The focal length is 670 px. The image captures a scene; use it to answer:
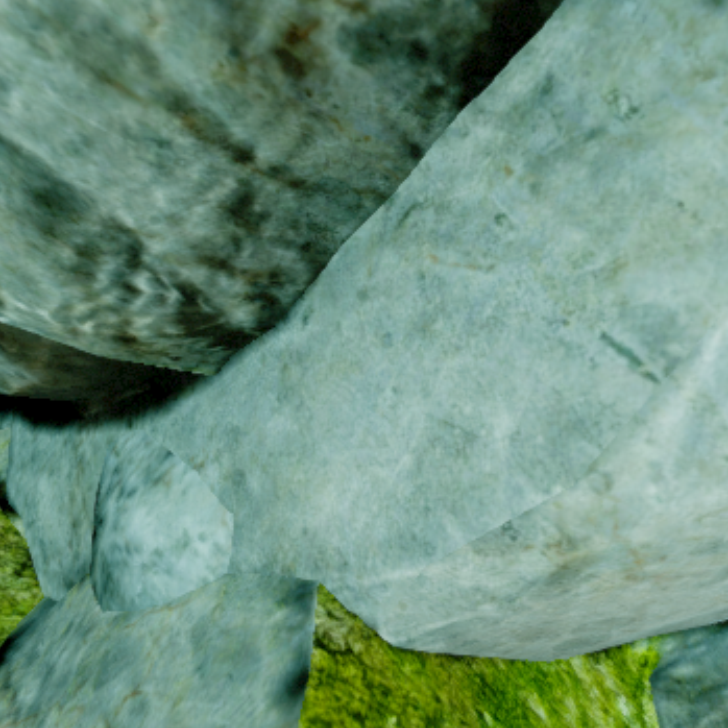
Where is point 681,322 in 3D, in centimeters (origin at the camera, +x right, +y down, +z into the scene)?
(37, -5, 78)

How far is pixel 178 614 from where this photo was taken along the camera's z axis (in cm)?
123

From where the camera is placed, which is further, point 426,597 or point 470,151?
point 426,597

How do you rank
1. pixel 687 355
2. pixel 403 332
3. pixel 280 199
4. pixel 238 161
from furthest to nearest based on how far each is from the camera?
pixel 403 332, pixel 280 199, pixel 238 161, pixel 687 355

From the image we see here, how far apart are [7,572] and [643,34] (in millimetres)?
1933

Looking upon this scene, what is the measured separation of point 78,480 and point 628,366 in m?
1.40

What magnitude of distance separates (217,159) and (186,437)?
70 centimetres

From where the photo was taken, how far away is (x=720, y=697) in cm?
149

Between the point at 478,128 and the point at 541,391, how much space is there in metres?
0.37

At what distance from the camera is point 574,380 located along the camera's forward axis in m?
0.86

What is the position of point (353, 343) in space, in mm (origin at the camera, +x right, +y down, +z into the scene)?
(-17, -38, 1078)

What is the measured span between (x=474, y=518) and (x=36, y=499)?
147 centimetres

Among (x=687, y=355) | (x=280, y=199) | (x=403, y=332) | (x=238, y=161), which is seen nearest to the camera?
(x=687, y=355)

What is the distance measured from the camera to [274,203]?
917 mm

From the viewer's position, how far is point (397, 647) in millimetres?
1108

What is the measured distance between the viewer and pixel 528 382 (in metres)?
0.89

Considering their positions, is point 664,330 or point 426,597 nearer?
point 664,330

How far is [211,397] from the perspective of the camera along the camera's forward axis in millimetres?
1333

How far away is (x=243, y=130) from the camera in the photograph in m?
0.80

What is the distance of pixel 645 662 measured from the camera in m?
1.59

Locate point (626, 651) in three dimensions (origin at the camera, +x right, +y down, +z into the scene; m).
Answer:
(0.60, 0.65, 1.58)

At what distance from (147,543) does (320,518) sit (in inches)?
16.0

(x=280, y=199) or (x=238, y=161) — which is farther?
(x=280, y=199)
